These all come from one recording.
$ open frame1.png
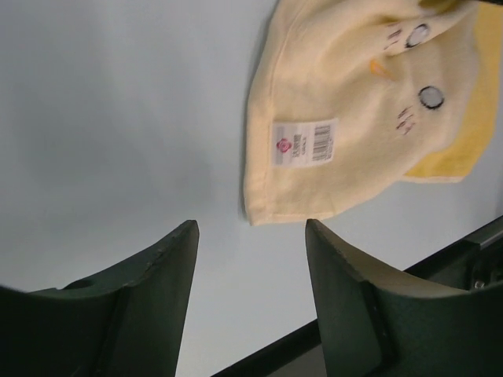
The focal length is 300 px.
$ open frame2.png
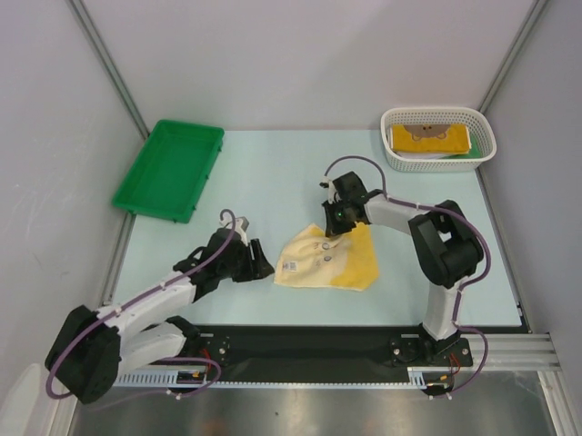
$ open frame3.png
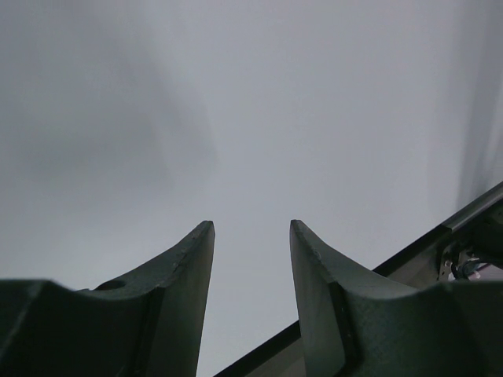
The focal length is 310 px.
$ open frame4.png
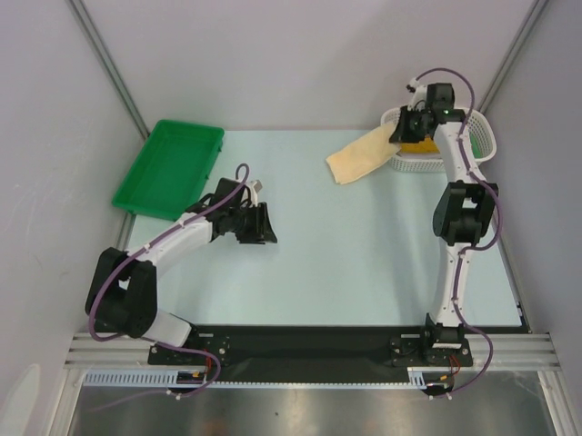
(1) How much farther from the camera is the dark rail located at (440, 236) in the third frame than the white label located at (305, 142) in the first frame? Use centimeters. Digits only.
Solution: 25
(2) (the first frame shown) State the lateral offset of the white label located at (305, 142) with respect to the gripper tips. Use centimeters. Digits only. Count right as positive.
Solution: 4
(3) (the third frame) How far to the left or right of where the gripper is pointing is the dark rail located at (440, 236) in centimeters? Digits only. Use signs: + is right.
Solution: 27
